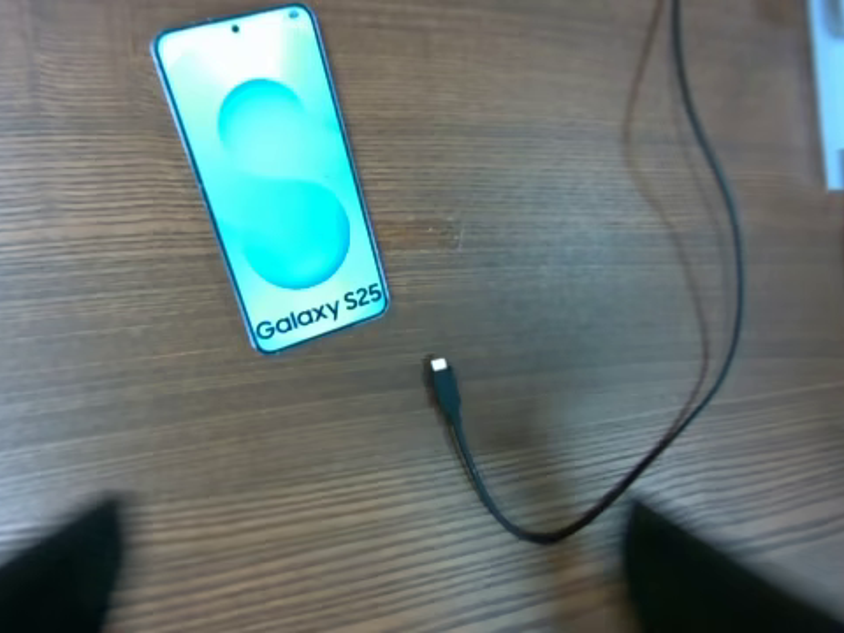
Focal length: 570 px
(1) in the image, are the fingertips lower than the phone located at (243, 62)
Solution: Yes.
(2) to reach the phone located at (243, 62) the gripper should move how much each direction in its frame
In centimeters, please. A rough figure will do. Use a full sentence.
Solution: Seen from the gripper's frame, the fingertips reach the phone by moving 6cm left, 6cm up and 19cm forward.
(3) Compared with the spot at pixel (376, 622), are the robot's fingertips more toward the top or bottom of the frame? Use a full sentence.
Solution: The robot's fingertips are closer to the top edge than the spot at pixel (376, 622).
